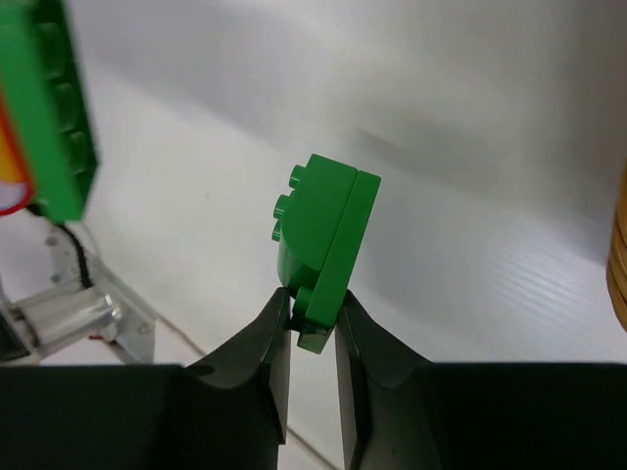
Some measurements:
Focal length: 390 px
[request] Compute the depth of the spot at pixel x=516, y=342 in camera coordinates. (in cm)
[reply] 19.2 centimeters
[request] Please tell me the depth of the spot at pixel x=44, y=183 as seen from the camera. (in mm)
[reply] 106 millimeters
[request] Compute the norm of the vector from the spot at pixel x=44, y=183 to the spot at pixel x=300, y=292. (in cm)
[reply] 8.0 centimeters
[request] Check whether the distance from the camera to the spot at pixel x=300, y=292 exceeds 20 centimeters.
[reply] no
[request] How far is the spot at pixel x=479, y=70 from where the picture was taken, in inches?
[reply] 6.3 inches
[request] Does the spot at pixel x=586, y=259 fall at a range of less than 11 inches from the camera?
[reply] yes
